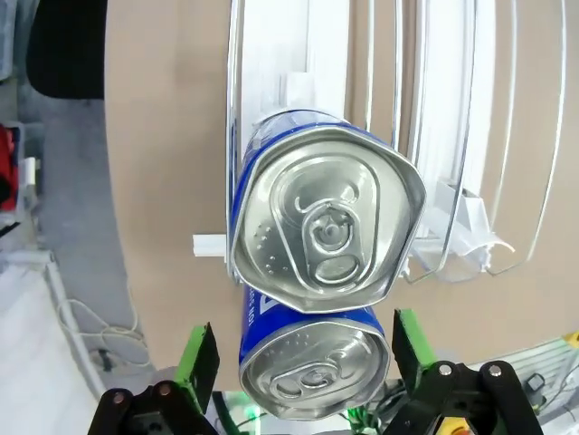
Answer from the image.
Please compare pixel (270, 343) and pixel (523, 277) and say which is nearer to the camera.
pixel (270, 343)

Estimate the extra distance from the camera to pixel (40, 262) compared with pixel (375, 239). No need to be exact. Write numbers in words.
one thousand sixty-four millimetres

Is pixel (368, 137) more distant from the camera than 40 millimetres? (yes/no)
yes

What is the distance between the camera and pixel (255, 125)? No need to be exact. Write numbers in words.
one hundred ninety-four millimetres

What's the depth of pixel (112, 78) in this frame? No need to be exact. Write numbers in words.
one hundred seventy-eight millimetres

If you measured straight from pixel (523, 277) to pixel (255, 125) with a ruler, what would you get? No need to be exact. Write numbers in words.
three hundred one millimetres

